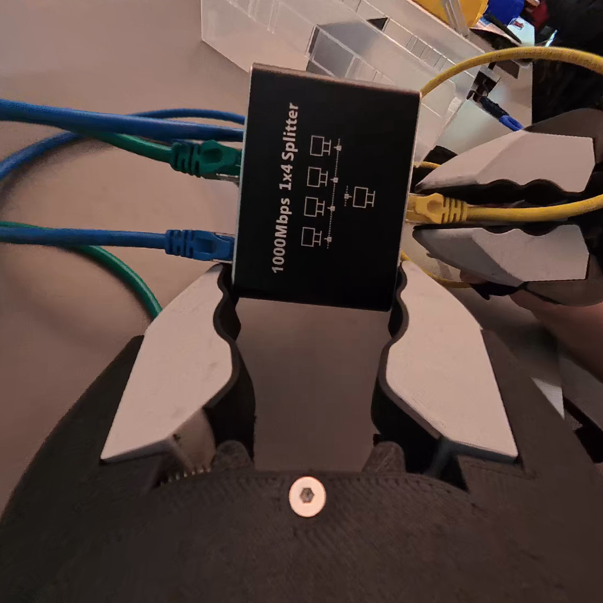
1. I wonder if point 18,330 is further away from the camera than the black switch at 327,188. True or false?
true
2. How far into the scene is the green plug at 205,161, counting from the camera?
~12 centimeters
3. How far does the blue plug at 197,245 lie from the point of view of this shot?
~12 centimeters
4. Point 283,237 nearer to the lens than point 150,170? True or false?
true
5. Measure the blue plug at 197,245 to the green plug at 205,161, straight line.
~3 centimeters
